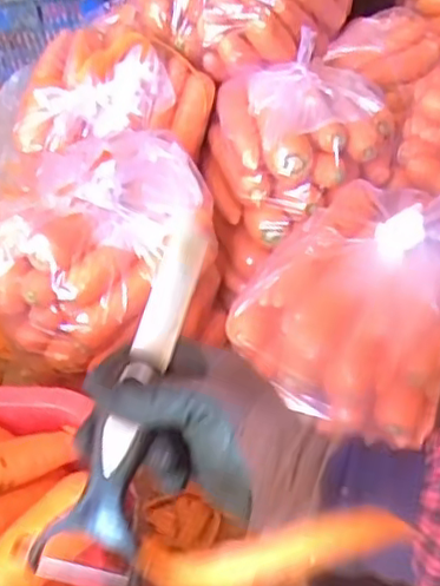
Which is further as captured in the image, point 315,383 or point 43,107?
point 43,107

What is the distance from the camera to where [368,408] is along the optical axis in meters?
0.677

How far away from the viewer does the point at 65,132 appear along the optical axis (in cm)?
95.1

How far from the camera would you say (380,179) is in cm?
91.5

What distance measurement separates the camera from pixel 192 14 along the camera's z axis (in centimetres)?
100.5

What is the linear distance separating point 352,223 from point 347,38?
497 millimetres

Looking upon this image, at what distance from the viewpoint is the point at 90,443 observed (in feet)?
1.251

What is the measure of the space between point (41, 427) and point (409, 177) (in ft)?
1.767

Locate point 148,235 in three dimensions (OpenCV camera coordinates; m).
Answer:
(-0.074, -0.058, 0.796)

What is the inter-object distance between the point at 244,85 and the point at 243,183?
0.158m

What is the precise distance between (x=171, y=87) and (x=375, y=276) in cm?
45.6

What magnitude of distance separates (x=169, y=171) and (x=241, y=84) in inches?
9.20

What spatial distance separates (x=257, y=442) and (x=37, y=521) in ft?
0.698

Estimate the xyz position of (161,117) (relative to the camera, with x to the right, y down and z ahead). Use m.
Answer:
(-0.073, -0.226, 0.995)

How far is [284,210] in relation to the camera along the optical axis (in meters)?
0.903

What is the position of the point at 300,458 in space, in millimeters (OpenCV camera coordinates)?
(40, 82, 350)

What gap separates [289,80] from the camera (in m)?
0.950

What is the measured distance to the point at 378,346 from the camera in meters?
0.649

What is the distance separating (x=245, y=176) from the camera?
919 mm
